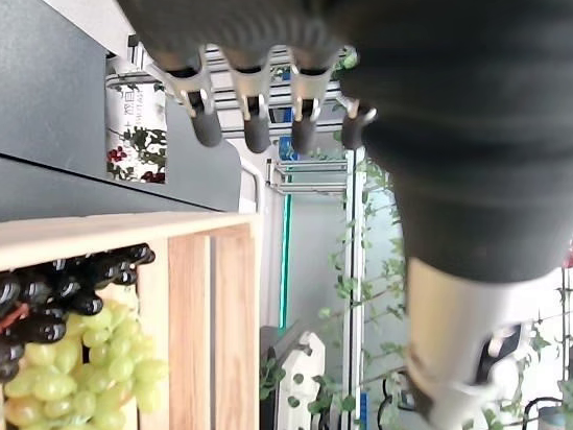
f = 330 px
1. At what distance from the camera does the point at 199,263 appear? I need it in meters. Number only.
0.408
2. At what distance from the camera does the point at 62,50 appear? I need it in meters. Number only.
0.333
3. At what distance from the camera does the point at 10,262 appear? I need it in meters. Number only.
0.124
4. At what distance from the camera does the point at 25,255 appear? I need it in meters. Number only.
0.129
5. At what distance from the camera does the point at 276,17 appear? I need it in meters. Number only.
0.073
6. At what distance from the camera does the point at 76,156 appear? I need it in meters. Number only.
0.336
